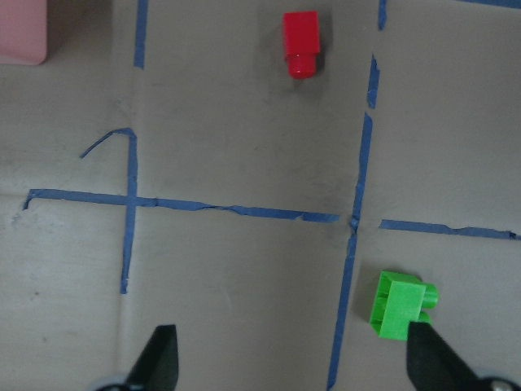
Query: Which way is the red brick at (301,41) from the gripper, left or right?
Result: Right.
Query: Looking at this frame, how far are the fingertips from the green brick at (400,306)?
Result: 0.268 meters.
Query: Compute the up-down displacement of the red brick at (301,41) from the gripper's pointing axis in the end effector's frame.
Result: 0.178 meters up.
Query: how far forward along the gripper's pointing direction is the red brick at (301,41) relative to the finger tips
Result: 0.210 meters.
